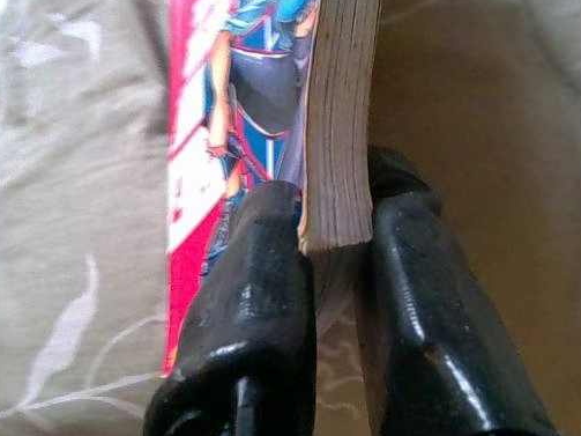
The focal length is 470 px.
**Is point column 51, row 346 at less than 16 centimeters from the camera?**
no

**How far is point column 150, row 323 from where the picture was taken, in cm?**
That's 19.7 centimeters.

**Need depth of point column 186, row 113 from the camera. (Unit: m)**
Looks like 0.214 meters.

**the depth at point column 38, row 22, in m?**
Its depth is about 0.288 meters.

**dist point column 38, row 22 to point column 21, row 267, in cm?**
Just about 15.0 centimeters.

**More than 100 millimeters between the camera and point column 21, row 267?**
yes

